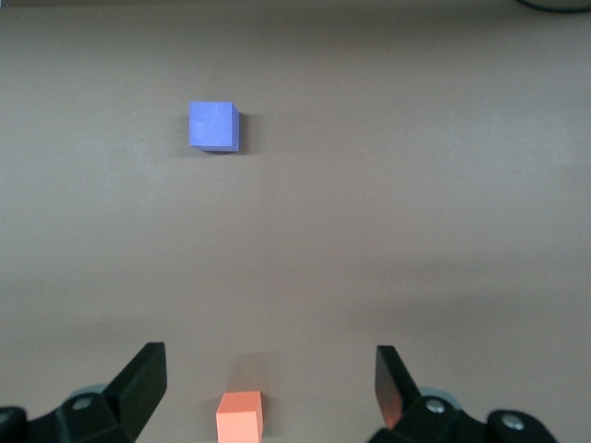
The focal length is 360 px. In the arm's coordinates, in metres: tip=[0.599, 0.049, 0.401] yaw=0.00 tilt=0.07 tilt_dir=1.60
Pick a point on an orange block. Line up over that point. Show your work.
Orange block: pixel (238, 415)
Going straight down, the gripper lands at: (289, 248)
Offset right in the picture ≈ -0.078 m
Offset up in the picture ≈ -0.242 m
Picture right, in the arm's axes = (cos(yaw), sin(yaw)) = (cos(0.00), sin(0.00)) = (1.000, 0.000)
Picture up, in the arm's axes = (-sin(yaw), cos(yaw)) = (0.000, 1.000)
Move = offset right · picture right + offset up · picture up = -0.078 · (1.000, 0.000) + (-0.242) · (0.000, 1.000) = (-0.078, -0.242) m
Goal = tip + move = (0.599, 0.049) + (-0.078, -0.242) = (0.521, -0.193) m
Length of the move = √((-0.078)² + (-0.242)²) = 0.254 m
Lined up before the move (within 0.02 m)? 0.254 ≥ 0.02, so no
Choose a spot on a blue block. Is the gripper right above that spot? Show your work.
Blue block: pixel (214, 120)
Going straight down, the gripper lands at: (289, 248)
Offset right in the picture ≈ -0.099 m
Offset up in the picture ≈ 0.186 m
Picture right, in the arm's axes = (cos(yaw), sin(yaw)) = (cos(0.00), sin(0.00)) = (1.000, 0.000)
Picture up, in the arm's axes = (-sin(yaw), cos(yaw)) = (0.000, 1.000)
Move = offset right · picture right + offset up · picture up = -0.099 · (1.000, 0.000) + 0.186 · (0.000, 1.000) = (-0.099, 0.186) m
Goal = tip + move = (0.599, 0.049) + (-0.099, 0.186) = (0.500, 0.235) m
Length of the move = √((-0.099)² + 0.186²) = 0.211 m
Lined up (within 0.02 m)? 0.211 ≥ 0.02, so no
